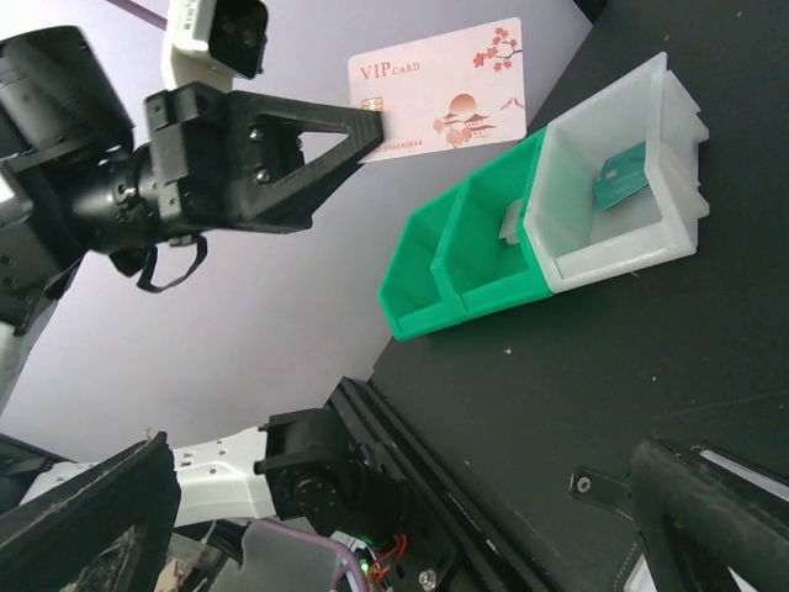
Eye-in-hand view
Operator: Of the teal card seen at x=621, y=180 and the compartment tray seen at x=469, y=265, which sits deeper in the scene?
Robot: compartment tray
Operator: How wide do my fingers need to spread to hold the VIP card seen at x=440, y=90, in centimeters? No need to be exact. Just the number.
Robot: 5
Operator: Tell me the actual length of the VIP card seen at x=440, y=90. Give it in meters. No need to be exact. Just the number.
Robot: 0.08
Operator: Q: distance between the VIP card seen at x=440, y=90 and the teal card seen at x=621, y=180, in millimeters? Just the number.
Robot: 305
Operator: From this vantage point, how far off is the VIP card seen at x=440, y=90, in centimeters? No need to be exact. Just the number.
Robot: 23
